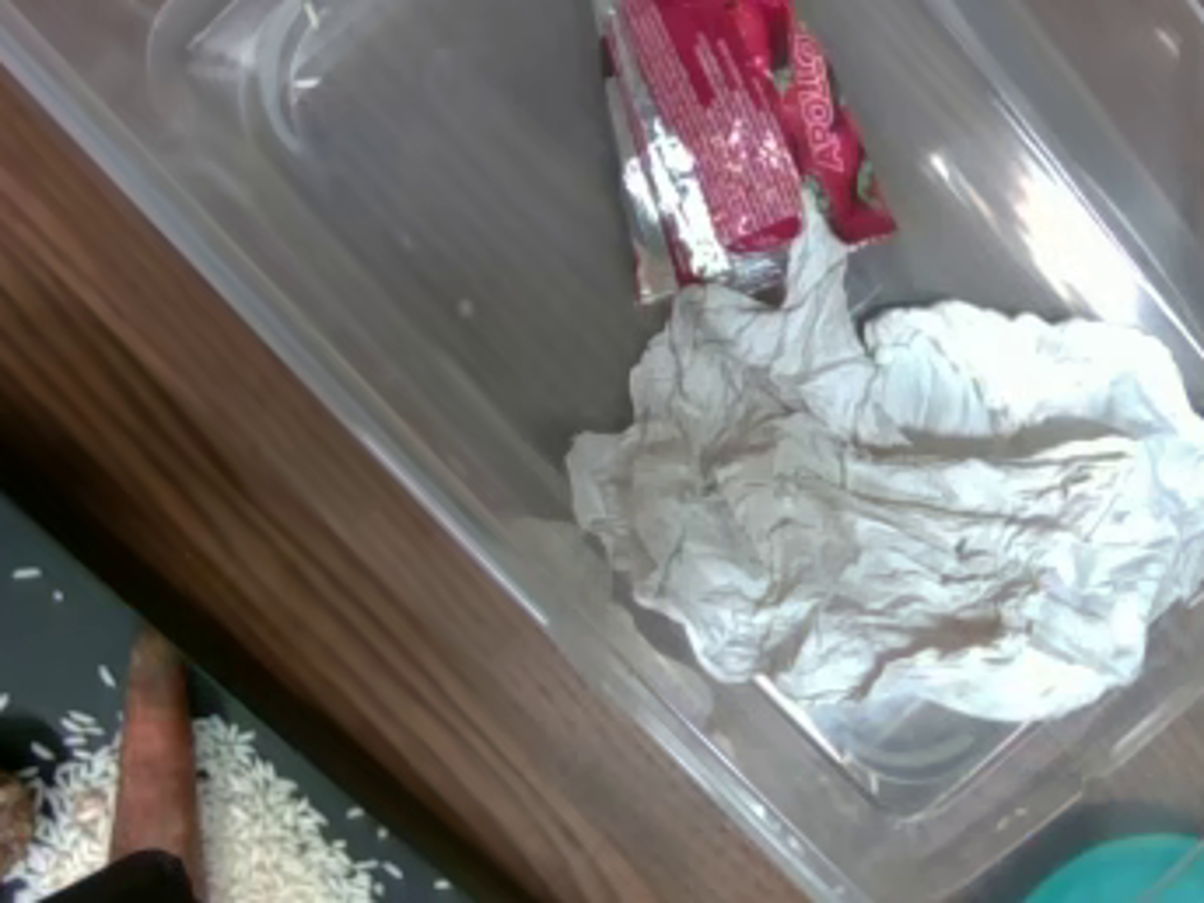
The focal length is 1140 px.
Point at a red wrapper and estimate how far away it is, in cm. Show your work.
Location: (733, 124)
Opposite edges: (609, 98), (827, 63)
Span in pixels = √((827 - 609)² + (98 - 63)²) = 221 px
Real span ≈ 5.4 cm
Distance = focal length × real span / span in pixels = 1140 × 5.4 / 221 = 27.9 cm
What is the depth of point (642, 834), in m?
0.33
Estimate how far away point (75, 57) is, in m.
0.26
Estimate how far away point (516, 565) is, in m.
0.22
